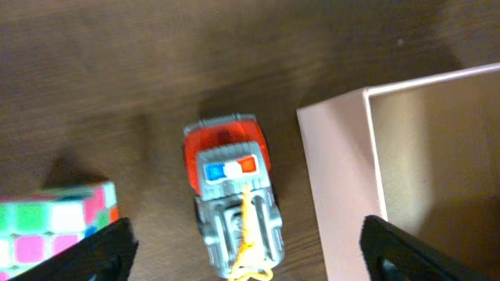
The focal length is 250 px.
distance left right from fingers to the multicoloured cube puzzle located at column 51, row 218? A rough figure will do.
Left: 5 inches.
